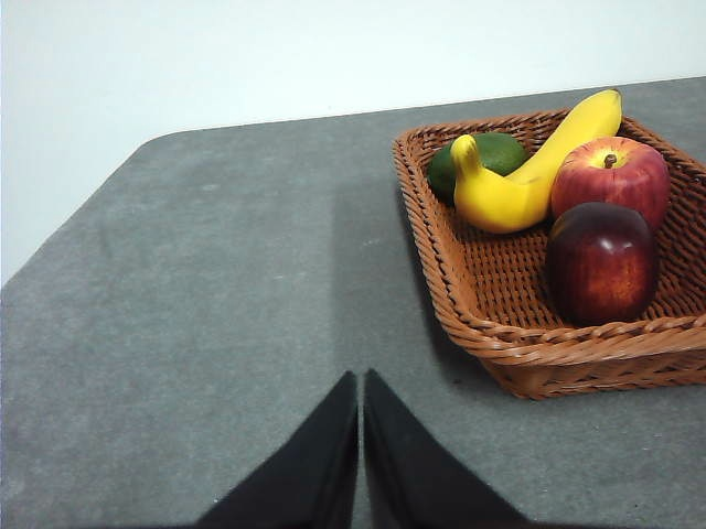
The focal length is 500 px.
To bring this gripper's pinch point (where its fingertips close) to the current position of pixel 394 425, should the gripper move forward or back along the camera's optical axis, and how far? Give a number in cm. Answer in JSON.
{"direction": "back", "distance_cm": 3.1}

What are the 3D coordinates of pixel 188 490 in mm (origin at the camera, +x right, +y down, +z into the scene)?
(-80, 105, 233)

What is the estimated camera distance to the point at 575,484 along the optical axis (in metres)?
0.219

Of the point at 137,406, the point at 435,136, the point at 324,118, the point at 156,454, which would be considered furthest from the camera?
the point at 324,118

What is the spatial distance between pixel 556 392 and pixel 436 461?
190mm

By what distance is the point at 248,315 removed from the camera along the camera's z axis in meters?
0.339

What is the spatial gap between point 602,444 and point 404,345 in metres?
0.115

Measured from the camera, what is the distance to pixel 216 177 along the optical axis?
0.550 meters

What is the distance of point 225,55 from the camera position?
65.0 cm

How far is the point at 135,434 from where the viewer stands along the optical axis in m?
0.264

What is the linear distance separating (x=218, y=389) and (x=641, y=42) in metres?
0.696

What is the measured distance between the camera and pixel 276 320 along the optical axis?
13.12 inches

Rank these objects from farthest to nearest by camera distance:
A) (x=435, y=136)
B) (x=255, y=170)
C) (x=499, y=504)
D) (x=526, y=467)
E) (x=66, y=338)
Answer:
(x=255, y=170)
(x=435, y=136)
(x=66, y=338)
(x=526, y=467)
(x=499, y=504)

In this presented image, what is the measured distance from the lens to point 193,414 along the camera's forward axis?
0.890ft

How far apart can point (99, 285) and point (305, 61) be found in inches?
16.24

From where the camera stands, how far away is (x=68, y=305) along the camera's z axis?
36.8 cm

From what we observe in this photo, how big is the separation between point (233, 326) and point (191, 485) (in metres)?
0.113

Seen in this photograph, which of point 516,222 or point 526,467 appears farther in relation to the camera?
point 516,222

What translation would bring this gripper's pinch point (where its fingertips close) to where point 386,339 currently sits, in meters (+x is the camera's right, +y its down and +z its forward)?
(0.014, 0.016, 0.183)

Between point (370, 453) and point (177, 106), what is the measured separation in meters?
0.673

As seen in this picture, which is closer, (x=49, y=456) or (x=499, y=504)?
(x=499, y=504)

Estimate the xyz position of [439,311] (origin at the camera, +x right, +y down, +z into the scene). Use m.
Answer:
(0.036, 0.021, 0.232)

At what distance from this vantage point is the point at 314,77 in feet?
2.197

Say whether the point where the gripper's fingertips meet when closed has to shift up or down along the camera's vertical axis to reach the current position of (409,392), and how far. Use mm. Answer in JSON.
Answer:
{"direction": "down", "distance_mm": 39}

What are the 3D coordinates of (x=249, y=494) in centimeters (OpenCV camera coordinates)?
(-1.6, 3.4, 7.4)

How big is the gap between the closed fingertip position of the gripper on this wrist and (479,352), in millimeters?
102

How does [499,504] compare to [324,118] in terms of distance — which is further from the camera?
[324,118]
